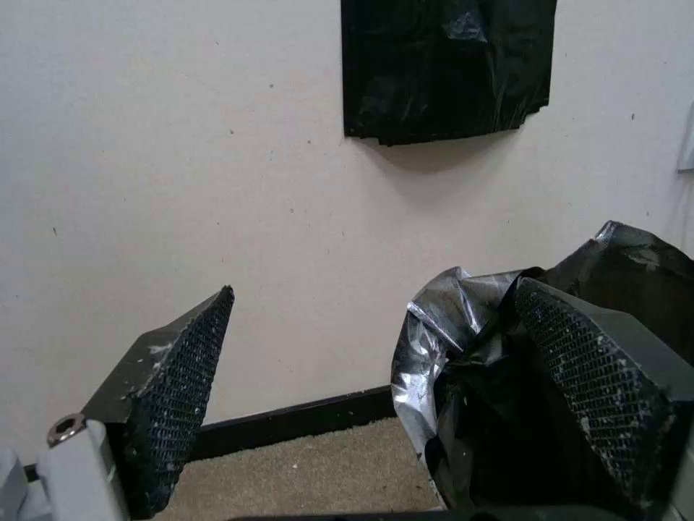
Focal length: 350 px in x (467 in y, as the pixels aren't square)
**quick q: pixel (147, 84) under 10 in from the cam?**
no

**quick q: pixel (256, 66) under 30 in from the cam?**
yes

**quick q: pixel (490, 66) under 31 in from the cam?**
yes

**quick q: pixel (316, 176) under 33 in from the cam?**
yes

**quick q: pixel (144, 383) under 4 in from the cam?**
yes

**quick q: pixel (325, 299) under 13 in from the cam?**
no

